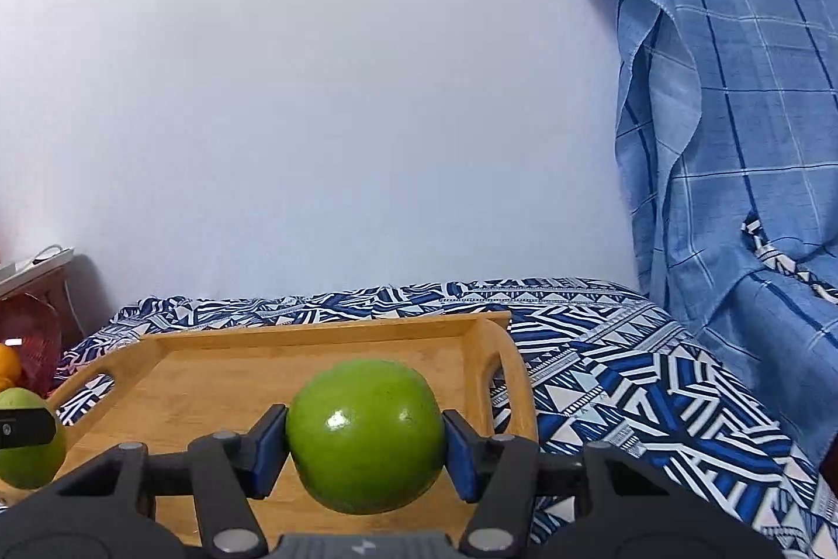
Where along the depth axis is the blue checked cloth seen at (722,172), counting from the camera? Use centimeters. 39 cm
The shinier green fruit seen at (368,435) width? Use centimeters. 4 cm
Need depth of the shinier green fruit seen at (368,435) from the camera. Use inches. 4 in
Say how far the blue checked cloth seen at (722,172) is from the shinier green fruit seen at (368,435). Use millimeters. 563 mm
